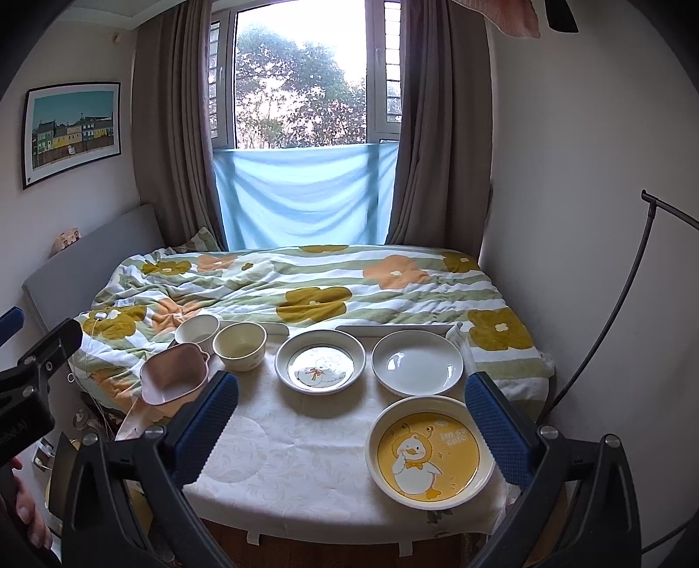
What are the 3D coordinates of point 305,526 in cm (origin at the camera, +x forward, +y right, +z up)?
(25.5, -6.0, -30.0)

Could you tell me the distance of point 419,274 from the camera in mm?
1204

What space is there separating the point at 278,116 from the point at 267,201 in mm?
568

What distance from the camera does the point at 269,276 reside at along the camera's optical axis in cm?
119.2

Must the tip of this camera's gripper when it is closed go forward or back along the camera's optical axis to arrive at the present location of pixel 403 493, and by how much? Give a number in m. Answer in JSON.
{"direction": "forward", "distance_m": 0.158}

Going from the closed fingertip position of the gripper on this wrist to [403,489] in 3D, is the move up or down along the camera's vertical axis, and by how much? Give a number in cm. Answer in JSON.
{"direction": "down", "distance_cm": 22.3}

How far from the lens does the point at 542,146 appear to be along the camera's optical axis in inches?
29.12

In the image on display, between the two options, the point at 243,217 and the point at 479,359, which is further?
the point at 243,217

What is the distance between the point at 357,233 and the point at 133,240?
141.9 centimetres

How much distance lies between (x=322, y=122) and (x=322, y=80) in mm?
291

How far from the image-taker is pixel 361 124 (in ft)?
4.52

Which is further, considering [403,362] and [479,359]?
[479,359]

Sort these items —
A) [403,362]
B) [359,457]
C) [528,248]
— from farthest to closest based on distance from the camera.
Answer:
[528,248] → [403,362] → [359,457]

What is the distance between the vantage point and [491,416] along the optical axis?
8.4 centimetres

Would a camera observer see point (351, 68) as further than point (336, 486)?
Yes

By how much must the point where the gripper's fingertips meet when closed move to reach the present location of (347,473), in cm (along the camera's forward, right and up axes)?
(19.6, -0.6, -21.4)

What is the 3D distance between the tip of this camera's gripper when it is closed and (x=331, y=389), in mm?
336

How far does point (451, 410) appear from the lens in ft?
1.28

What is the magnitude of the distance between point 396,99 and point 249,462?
1.78 metres

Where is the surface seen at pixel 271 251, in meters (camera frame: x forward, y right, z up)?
(1.360, -0.421, 0.247)

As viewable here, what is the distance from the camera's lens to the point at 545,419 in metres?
0.74

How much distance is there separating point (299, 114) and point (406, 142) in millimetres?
674

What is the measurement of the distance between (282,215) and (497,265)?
1.33 metres

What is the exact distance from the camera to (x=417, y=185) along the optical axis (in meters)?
1.35

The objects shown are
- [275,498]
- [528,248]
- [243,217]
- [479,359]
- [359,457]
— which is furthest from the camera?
[243,217]

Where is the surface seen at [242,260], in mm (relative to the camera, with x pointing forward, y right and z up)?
(1298, -560, 195)

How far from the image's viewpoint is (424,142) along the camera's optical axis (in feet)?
3.98
